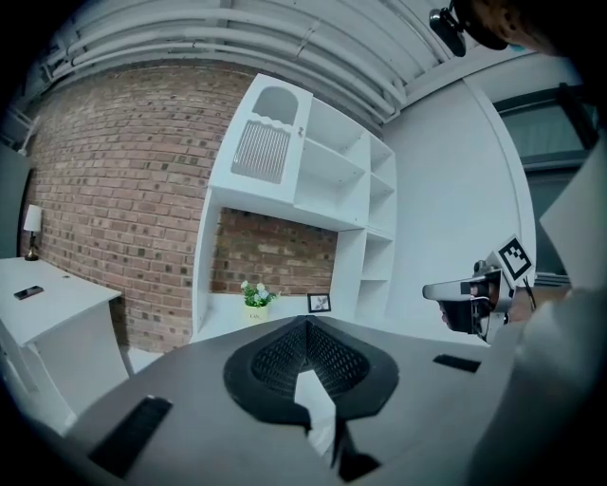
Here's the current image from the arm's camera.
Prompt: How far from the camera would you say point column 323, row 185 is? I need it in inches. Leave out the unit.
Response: 33.8

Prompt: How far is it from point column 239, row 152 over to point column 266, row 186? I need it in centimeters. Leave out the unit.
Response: 16.5

